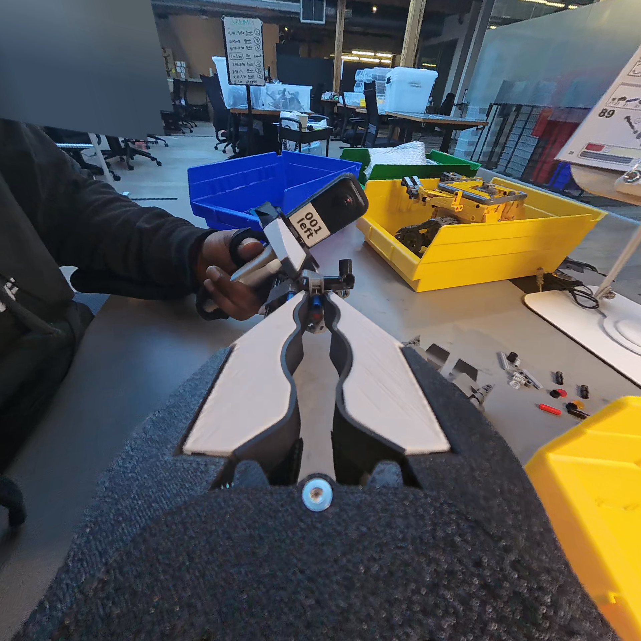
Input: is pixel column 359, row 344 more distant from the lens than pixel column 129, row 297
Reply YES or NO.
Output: NO
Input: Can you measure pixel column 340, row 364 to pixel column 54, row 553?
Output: 20.7cm
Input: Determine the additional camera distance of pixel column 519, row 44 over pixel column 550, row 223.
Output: 359.9cm
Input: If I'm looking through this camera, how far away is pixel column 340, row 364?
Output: 10.6cm
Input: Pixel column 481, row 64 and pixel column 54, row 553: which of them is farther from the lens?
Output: pixel column 481, row 64
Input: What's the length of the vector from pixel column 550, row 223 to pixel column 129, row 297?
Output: 56.4cm
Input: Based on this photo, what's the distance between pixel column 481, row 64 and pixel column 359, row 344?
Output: 673.2cm
